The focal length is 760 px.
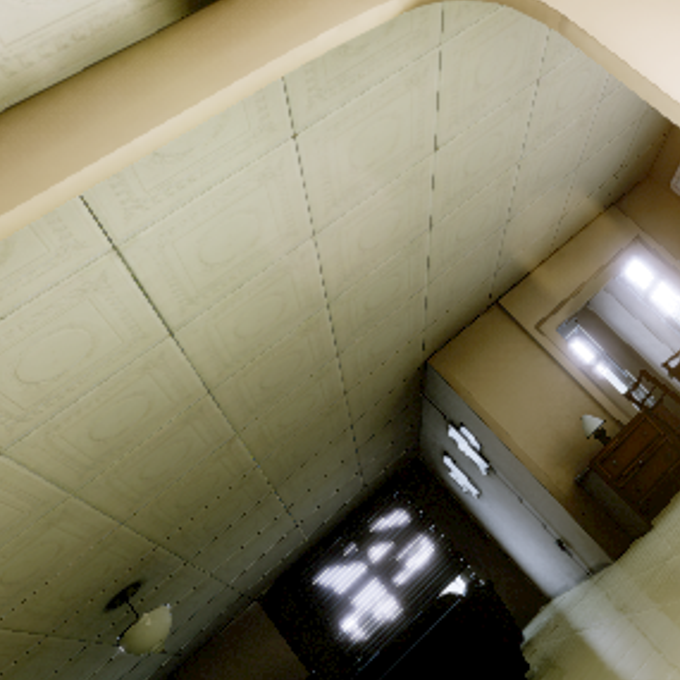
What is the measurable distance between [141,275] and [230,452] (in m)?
2.91

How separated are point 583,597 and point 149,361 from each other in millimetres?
5052

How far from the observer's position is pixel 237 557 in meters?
9.22

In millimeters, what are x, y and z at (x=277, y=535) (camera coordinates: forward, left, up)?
(9782, 641, -2239)

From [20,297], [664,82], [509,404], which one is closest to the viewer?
[664,82]

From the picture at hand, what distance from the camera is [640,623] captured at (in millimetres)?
3965

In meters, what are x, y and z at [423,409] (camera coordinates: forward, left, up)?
(10.08, -1.15, -0.83)

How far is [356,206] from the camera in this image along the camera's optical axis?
15.8 ft

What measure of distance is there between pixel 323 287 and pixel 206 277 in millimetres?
1226

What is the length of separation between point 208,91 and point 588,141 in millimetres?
5097

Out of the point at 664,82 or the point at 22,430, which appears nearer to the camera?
the point at 664,82

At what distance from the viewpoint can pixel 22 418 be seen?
4.27 m

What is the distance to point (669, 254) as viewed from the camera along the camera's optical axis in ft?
28.6

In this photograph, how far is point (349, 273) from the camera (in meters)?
5.51

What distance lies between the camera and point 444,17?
3.85m

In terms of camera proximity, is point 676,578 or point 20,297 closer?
point 20,297

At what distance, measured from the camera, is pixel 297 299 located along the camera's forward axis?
208 inches

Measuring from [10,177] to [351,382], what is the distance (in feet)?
16.6

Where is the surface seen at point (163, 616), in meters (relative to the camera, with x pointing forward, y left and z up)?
(7.30, 1.42, -2.29)

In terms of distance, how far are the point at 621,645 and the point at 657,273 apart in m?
5.83

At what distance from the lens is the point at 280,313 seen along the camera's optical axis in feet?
17.3

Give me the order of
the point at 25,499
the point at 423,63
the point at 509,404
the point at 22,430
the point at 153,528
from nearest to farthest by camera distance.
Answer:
1. the point at 423,63
2. the point at 22,430
3. the point at 25,499
4. the point at 153,528
5. the point at 509,404

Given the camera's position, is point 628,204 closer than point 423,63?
No
